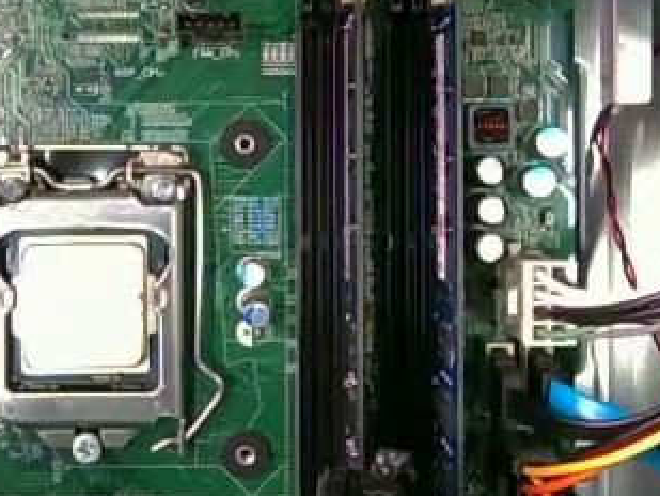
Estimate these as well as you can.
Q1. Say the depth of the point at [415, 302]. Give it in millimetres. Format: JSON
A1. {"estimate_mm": 201}

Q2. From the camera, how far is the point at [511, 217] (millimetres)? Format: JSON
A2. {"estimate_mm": 200}

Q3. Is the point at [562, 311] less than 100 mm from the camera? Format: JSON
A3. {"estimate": false}

